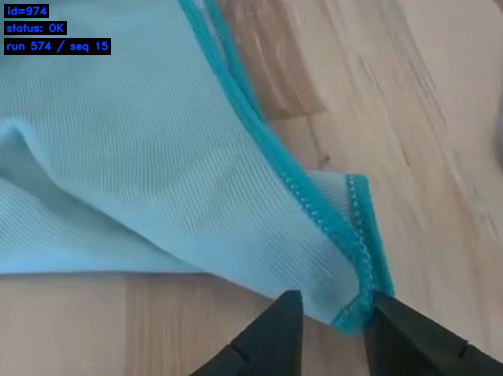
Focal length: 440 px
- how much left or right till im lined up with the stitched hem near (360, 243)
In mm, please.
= right by 9
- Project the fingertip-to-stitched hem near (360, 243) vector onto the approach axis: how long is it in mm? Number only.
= 15
